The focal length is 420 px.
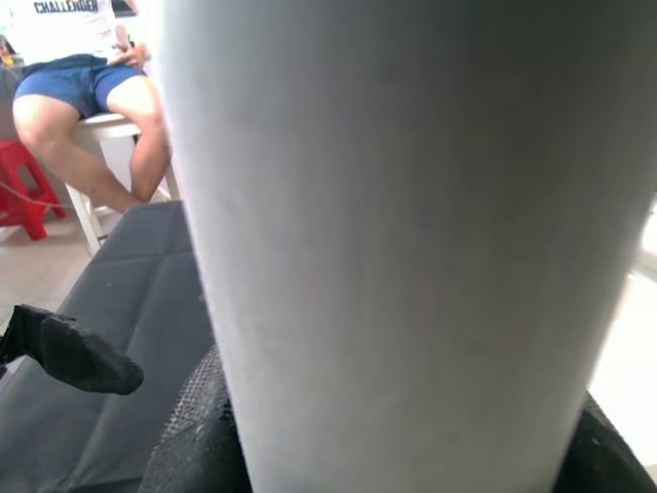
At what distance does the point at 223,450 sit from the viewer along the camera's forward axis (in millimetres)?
62

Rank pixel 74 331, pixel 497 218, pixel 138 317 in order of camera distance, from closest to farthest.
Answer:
pixel 497 218 < pixel 74 331 < pixel 138 317

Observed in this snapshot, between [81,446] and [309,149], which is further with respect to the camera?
[81,446]

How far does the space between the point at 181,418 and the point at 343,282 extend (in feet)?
0.12

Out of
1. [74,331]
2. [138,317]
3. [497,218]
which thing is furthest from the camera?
[138,317]

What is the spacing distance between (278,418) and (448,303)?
0.03 m

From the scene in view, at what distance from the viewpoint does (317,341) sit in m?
0.06

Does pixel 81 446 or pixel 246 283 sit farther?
pixel 81 446

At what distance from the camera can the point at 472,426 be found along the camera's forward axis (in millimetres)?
59

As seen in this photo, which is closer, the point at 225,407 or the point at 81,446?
the point at 225,407

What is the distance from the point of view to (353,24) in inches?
1.68

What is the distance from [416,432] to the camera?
6.0 centimetres

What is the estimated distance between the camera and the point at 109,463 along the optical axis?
302mm

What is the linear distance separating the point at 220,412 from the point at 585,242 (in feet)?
0.18

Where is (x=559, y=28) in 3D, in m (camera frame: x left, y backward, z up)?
(-0.023, -0.041, 0.021)

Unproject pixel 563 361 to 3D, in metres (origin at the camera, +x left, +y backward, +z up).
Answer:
(-0.032, -0.057, -0.016)

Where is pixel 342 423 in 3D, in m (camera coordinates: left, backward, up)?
(-0.002, -0.061, -0.026)

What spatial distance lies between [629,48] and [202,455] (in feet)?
0.24

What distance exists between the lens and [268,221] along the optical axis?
5.3 cm

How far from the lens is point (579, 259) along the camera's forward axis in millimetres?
51

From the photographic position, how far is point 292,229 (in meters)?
0.05
